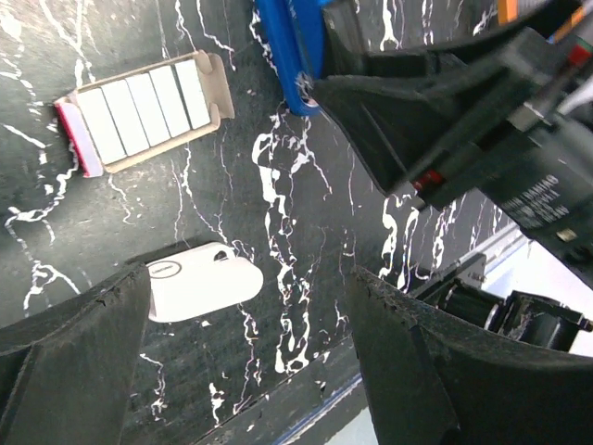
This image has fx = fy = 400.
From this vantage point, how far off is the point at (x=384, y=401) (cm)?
~10.8cm

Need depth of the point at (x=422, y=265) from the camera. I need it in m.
~0.478m

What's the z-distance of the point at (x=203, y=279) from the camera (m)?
~0.218m

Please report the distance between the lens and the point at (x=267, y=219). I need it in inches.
~11.2in

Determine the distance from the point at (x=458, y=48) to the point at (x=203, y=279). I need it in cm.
~17.8cm

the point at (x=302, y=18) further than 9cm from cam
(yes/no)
yes

